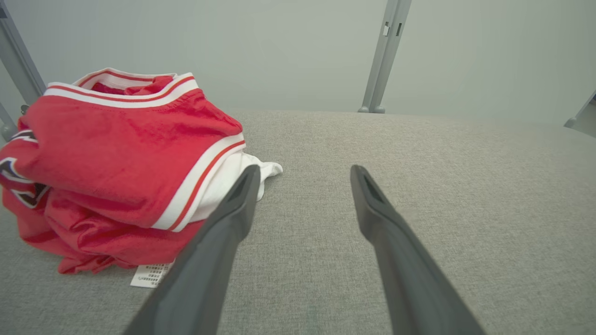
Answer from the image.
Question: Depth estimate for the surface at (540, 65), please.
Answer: ~770 mm

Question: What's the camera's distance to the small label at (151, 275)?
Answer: ~170 mm

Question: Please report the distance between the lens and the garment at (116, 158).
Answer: ~141 mm

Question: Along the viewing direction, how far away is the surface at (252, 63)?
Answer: ~666 mm

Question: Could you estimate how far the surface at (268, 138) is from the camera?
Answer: ~330 mm

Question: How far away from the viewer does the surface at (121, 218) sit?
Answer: ~140 mm

